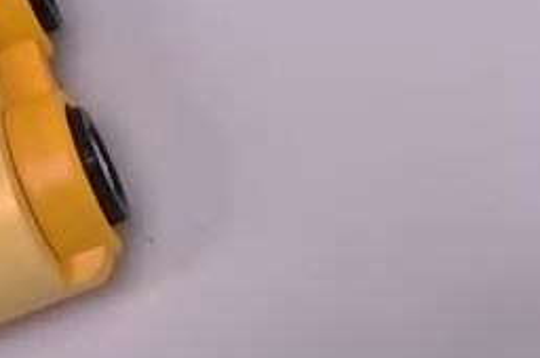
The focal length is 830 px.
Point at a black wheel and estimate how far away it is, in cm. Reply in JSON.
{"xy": [98, 167], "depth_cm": 16.0}
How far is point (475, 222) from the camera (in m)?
0.19
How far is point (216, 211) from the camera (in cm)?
18.6
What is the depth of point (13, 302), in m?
0.16
